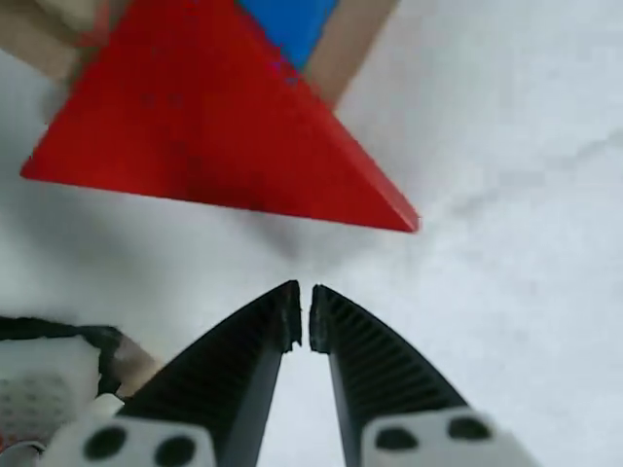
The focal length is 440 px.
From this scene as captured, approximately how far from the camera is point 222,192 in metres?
0.10

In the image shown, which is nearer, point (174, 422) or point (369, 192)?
point (174, 422)

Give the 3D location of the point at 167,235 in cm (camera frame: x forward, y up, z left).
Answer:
(13.0, -0.3, 4.1)

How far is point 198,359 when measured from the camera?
0.319ft

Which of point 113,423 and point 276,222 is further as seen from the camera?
point 276,222

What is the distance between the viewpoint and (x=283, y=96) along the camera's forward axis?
9.3 cm

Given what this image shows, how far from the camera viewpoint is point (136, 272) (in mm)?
139

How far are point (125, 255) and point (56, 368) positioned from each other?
0.155 ft

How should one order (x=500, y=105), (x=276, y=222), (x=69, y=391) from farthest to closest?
(x=69, y=391), (x=276, y=222), (x=500, y=105)

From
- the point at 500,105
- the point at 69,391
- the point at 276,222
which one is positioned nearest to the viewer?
the point at 500,105

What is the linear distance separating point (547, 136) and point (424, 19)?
0.04 meters

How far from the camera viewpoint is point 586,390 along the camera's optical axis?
13.8 centimetres

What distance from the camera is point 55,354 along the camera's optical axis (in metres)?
0.15

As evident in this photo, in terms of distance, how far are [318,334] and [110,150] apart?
6.8cm

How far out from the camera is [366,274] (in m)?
0.13

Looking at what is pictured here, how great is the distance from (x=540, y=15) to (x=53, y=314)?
0.17m

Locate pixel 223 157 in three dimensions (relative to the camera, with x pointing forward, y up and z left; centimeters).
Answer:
(10.1, 1.6, 1.9)

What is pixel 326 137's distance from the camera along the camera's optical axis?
0.10 m

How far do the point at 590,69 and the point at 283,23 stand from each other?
6.5 cm

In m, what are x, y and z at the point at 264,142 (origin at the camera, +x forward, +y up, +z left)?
(0.098, 0.019, 0.009)

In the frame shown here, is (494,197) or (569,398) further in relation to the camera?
(569,398)

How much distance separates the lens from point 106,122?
0.333 feet

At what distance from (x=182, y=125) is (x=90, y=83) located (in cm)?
2.2
